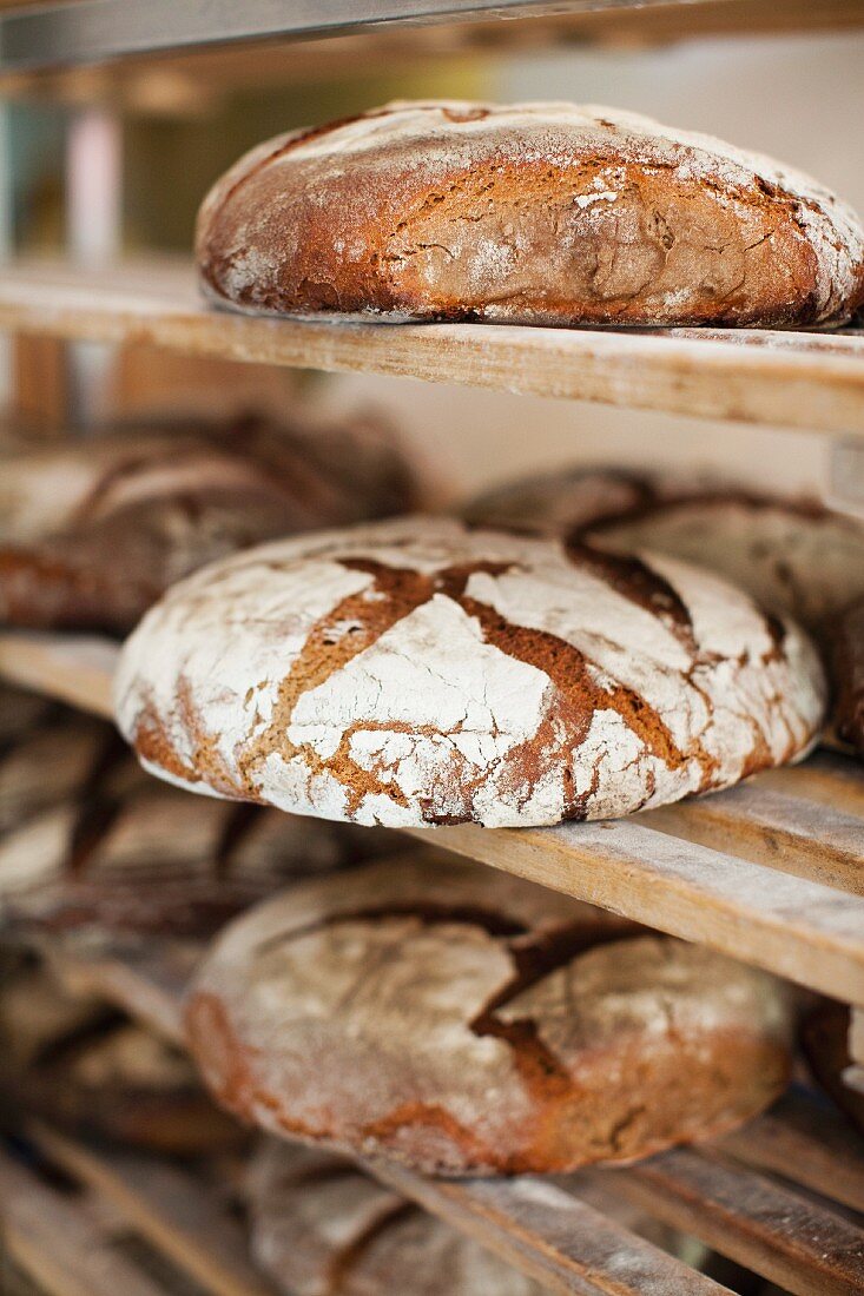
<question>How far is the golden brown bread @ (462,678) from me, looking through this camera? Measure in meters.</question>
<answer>0.835 m</answer>
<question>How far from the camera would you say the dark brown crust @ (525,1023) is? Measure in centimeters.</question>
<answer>93.1 cm</answer>
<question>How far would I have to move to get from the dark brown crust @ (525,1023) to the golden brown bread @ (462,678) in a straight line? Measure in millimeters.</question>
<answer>187 mm</answer>
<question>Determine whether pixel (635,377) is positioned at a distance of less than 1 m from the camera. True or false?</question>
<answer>true</answer>
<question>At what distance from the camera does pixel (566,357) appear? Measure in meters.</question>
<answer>0.772 m</answer>
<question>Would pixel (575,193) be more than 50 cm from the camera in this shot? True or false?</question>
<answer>true</answer>
